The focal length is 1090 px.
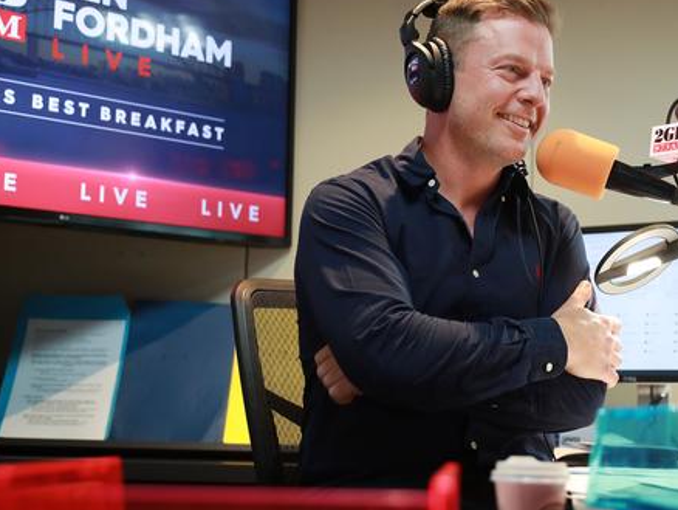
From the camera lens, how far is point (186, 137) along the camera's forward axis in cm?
268

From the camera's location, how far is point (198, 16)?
2.72 meters

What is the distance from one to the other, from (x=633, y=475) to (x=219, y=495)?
1.12ft

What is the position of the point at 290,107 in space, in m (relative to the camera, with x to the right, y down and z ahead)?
(-0.13, -0.39, 2.85)

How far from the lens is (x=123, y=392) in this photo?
2.65m

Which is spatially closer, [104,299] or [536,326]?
[536,326]

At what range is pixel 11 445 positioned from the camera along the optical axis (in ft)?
8.15

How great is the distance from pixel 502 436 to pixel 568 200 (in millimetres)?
1300

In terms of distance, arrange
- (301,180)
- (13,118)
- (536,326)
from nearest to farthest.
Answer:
(536,326) < (13,118) < (301,180)

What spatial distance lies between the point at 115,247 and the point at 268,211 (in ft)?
1.35

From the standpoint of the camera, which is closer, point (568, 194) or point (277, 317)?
point (277, 317)

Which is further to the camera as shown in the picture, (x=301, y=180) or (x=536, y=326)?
(x=301, y=180)

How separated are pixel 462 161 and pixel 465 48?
7.6 inches

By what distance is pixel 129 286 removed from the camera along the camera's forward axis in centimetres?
284

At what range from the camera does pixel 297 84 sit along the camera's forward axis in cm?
290

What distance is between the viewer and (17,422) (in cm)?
253

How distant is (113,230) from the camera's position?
257 cm

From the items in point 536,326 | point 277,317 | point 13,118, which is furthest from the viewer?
point 13,118

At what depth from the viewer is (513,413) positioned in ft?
5.34

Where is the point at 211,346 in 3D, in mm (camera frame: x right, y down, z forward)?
(-316, 226, 2732)

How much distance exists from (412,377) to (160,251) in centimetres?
147

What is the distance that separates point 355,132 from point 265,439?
1285 millimetres

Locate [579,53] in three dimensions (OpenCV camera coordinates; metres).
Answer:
(0.64, -0.54, 2.86)
